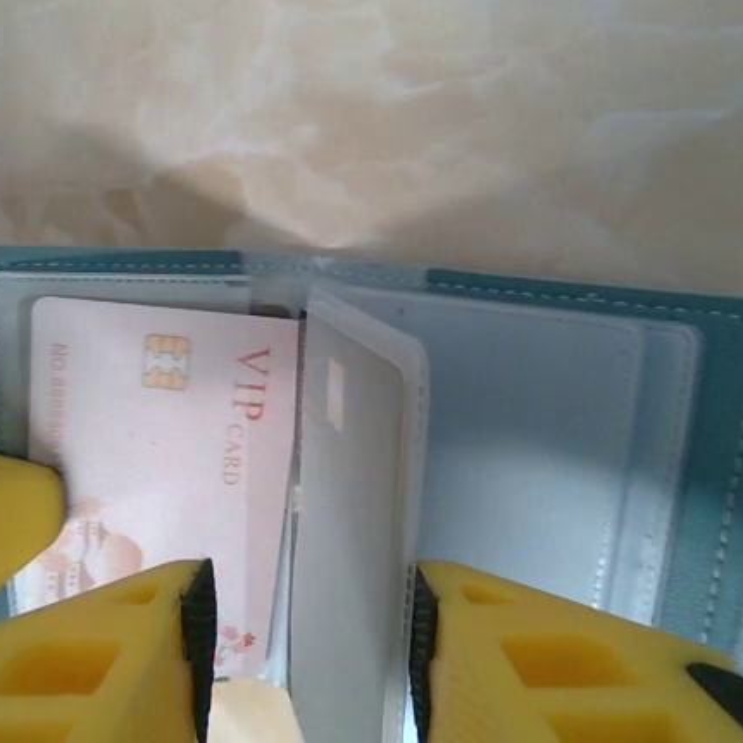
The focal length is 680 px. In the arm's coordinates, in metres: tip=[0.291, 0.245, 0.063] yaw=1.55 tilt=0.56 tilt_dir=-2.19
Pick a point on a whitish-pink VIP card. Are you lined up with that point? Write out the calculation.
Whitish-pink VIP card: pixel (171, 435)
Spot straight below the gripper: (351, 553)
Error right in the image ≈ -0.046 m
Error up in the image ≈ 0.009 m
Image right, in the arm's axes = (cos(yaw), sin(yaw)) = (cos(1.55), sin(1.55)) = (0.021, 1.000)
Image up, in the arm's axes = (-sin(yaw), cos(yaw)) = (-1.000, 0.021)
Move = error right · image right + error up · image up = -0.046 · (0.021, 1.000) + 0.009 · (-1.000, 0.021) = (-0.010, -0.046) m
Goal = tip + move = (0.291, 0.245) + (-0.010, -0.046) = (0.281, 0.199) m
Length of the move = √((-0.010)² + (-0.046)²) = 0.047 m
Lined up (within 0.02 m)? 0.047 ≥ 0.02, so no
